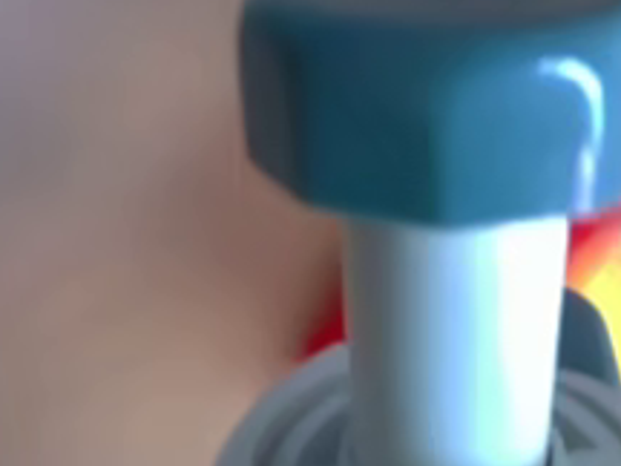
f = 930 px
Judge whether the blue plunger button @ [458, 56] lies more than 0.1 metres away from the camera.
nope
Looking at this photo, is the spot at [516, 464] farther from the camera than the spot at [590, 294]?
nope
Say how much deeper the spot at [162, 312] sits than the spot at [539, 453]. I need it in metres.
0.146 metres
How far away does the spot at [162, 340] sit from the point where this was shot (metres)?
0.221 metres
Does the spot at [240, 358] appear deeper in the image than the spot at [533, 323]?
yep
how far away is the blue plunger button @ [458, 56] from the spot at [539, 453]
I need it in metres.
0.033 metres
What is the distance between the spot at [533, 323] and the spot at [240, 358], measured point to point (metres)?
0.184 metres
